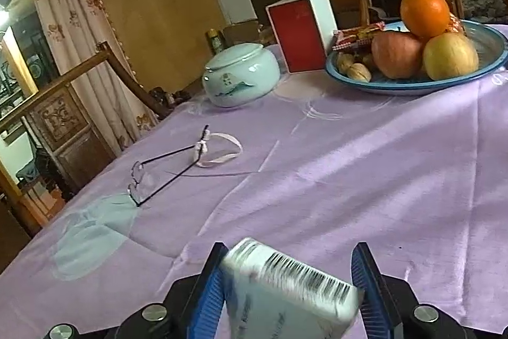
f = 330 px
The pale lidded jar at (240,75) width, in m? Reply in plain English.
Measured across, the pale lidded jar at (240,75) comes to 0.14 meters.
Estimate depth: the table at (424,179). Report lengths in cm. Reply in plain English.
The table at (424,179) appears at a camera distance of 28 centimeters.
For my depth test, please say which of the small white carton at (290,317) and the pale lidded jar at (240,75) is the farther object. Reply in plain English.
Comparing how far the small white carton at (290,317) and the pale lidded jar at (240,75) are from the camera, the farther is the pale lidded jar.
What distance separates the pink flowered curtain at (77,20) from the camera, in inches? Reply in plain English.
Measured from the camera, the pink flowered curtain at (77,20) is 56 inches away.
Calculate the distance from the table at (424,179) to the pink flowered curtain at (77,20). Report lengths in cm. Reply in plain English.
The 3D distance between the table at (424,179) and the pink flowered curtain at (77,20) comes to 197 centimeters.
